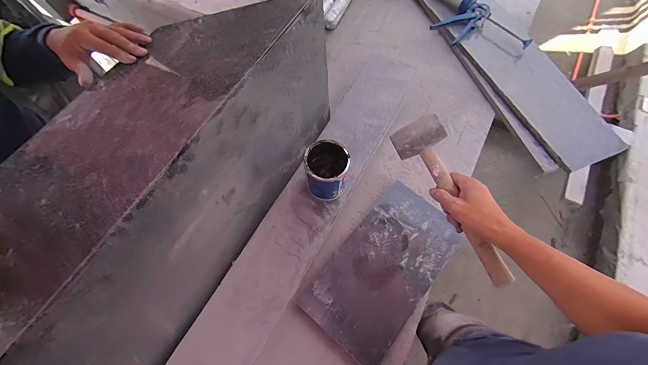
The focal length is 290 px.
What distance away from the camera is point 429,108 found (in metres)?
0.935

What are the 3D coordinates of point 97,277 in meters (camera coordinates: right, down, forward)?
(-0.286, 0.119, 0.366)

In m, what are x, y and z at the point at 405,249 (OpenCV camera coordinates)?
(0.204, 0.167, 0.724)

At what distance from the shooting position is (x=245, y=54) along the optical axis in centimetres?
48.2

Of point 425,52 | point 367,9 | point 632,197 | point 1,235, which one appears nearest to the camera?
point 1,235

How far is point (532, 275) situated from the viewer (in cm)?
43.2

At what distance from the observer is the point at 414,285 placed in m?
0.686

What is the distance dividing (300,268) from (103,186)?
408 mm

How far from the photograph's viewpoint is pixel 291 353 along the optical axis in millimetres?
643

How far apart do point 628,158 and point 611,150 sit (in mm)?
1052

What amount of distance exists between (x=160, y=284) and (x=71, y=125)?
0.927 ft

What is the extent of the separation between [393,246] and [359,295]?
0.484 feet

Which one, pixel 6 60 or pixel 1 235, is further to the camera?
pixel 6 60

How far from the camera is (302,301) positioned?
0.670 metres

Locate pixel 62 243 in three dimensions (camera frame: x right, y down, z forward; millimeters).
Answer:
(-319, 74, 353)

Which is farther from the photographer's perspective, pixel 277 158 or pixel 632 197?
pixel 632 197

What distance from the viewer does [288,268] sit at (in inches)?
25.97

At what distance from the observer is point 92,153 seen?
413 mm

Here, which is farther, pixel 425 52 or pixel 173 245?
pixel 425 52

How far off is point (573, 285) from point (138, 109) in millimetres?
669

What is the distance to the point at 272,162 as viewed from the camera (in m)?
0.679

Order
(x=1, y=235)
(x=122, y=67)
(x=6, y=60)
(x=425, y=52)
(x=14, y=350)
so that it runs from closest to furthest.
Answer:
1. (x=14, y=350)
2. (x=1, y=235)
3. (x=122, y=67)
4. (x=6, y=60)
5. (x=425, y=52)

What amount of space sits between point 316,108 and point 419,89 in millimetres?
399
